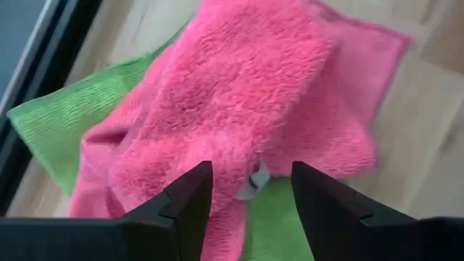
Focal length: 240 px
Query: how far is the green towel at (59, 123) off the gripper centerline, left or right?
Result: 0.128 meters to the left
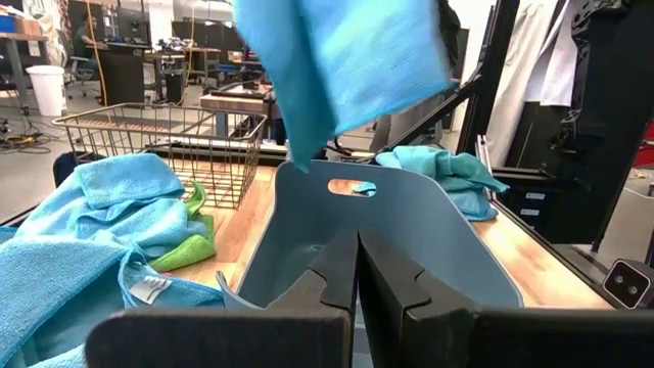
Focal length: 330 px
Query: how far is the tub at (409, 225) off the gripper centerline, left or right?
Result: 0.089 meters to the right
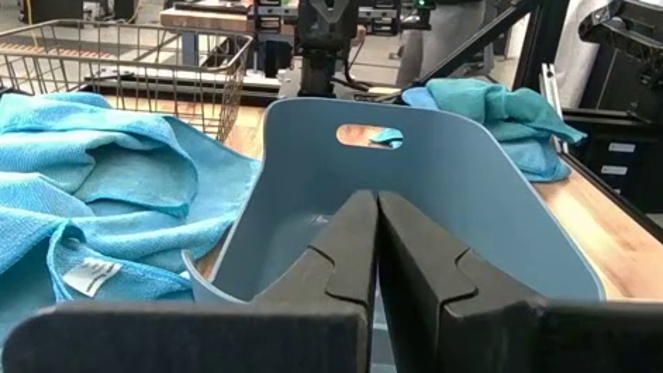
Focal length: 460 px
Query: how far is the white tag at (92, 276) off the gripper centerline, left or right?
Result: 0.160 meters to the left
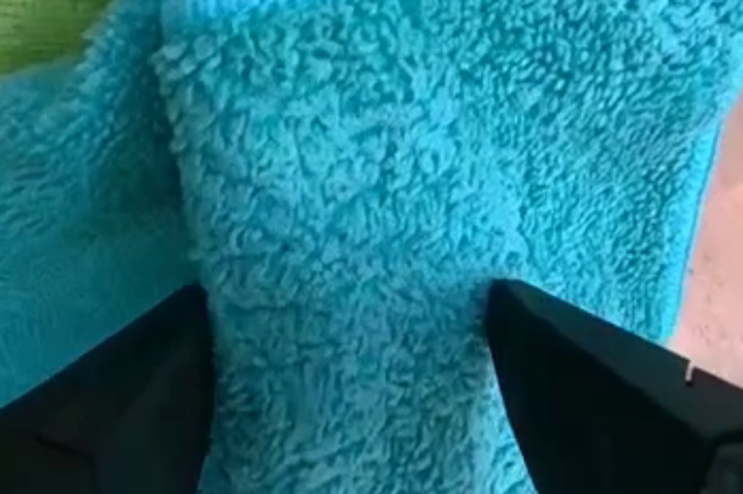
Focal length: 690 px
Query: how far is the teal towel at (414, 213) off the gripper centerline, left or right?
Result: 0.006 meters to the right
